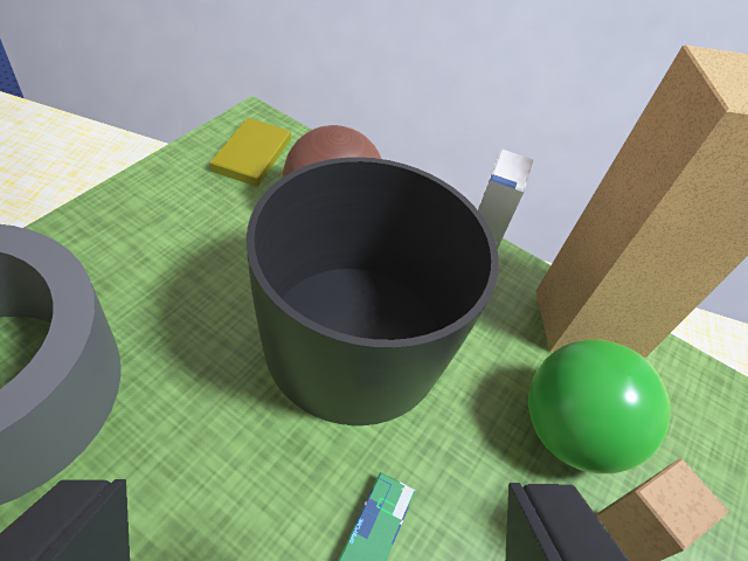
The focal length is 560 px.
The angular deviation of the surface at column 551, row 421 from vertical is 10 degrees.
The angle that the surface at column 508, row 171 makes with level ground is 0 degrees.
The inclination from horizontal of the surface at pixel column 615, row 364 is 10 degrees.
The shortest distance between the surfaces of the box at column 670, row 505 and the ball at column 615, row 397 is 0.8 cm.
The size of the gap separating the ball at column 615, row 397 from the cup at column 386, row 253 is 3.6 cm.
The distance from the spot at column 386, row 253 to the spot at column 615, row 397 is 12.9 cm.
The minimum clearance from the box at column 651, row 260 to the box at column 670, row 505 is 7.9 cm.
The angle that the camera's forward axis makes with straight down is 39 degrees.
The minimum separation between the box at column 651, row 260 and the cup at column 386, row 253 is 5.2 cm.
